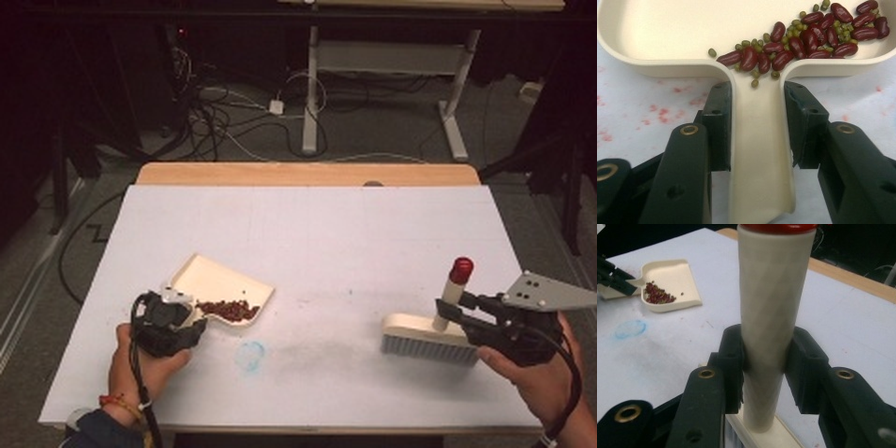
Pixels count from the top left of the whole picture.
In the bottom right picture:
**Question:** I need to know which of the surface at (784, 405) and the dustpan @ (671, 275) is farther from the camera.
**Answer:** The dustpan @ (671, 275)

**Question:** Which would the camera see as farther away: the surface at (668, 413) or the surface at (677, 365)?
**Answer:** The surface at (677, 365)

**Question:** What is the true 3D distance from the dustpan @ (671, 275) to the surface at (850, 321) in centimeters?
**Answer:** ~37.8 cm

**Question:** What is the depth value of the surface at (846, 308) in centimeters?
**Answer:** ~38.7 cm

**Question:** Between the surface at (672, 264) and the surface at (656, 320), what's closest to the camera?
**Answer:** The surface at (656, 320)

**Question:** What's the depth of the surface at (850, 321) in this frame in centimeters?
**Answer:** ~36.2 cm

